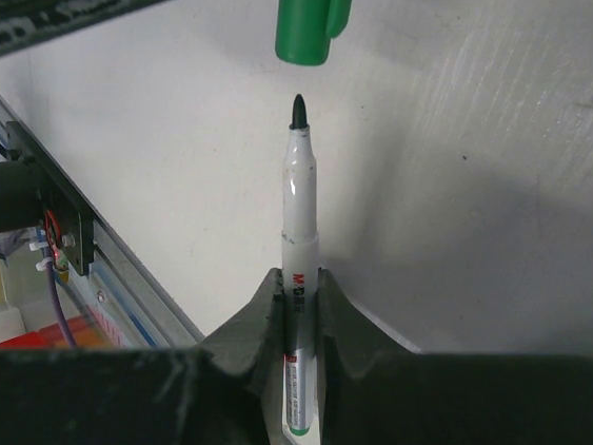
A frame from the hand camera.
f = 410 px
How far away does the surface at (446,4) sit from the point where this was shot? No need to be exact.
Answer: 0.10 m.
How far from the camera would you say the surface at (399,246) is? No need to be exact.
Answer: 0.13 m.
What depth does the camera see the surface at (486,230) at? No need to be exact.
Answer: 0.11 m.
